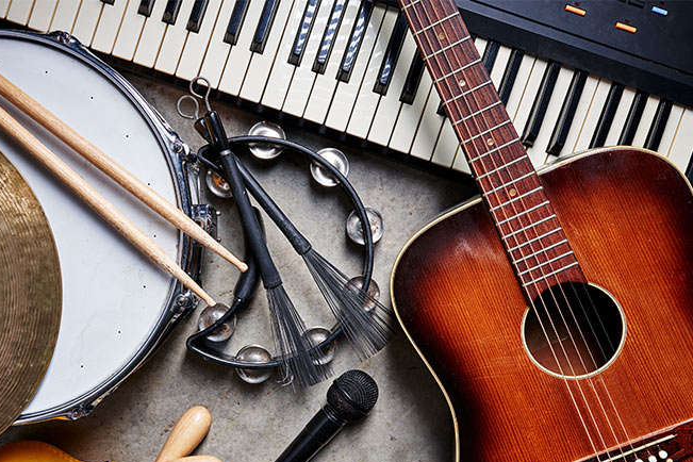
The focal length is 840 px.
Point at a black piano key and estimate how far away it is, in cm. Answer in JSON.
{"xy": [566, 113], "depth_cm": 78.8}
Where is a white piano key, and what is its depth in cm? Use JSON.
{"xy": [370, 80], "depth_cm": 79.9}
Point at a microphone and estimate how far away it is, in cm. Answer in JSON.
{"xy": [315, 435], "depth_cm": 83.0}
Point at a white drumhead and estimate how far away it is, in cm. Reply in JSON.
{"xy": [82, 240], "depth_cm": 76.5}
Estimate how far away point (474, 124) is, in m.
0.752
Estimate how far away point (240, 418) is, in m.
0.880
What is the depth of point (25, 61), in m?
0.763
